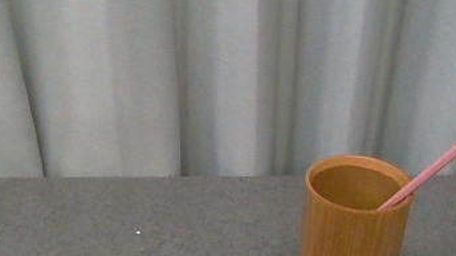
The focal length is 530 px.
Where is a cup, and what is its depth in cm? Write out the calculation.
Pixel: (351, 240)
Edge pixels: (301, 241), (399, 249)
Apparent span = √((399 - 301)² + (249 - 241)²) = 98 px
Actual span ≈ 7.4 cm
Distance = focal length × actual span / apparent span = 530 × 7.4 / 98 = 40.0 cm
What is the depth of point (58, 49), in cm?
58.7
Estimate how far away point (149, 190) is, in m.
0.623
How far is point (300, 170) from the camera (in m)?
0.690
